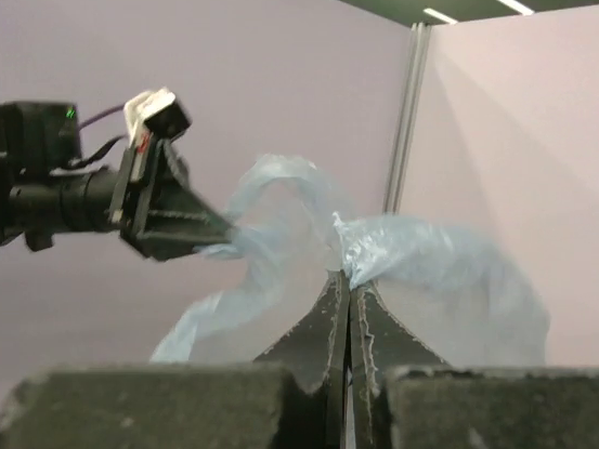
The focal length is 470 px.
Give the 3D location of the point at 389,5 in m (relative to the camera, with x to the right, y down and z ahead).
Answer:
(0.417, -1.004, 2.112)

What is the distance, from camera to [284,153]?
0.954m

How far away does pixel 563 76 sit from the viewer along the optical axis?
0.757m

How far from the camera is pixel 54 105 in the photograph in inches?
17.00

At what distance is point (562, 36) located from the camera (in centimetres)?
76.0

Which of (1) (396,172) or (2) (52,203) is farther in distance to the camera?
(1) (396,172)

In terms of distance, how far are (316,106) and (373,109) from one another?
14.6 centimetres

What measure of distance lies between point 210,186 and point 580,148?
650mm

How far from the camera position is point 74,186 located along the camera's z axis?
0.430 m

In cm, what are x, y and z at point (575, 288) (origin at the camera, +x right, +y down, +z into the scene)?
(46.1, 10.7, 72.9)

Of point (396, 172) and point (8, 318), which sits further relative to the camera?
point (396, 172)

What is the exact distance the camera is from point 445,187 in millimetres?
982

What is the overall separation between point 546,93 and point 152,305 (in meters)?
0.817

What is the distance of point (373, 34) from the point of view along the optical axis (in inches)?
38.67

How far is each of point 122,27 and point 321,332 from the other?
796mm

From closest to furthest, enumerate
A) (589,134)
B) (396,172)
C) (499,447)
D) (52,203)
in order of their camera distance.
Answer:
(499,447) → (52,203) → (589,134) → (396,172)

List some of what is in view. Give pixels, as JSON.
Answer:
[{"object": "bag", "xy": [418, 265]}]

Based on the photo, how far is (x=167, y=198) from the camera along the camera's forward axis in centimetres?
41.6
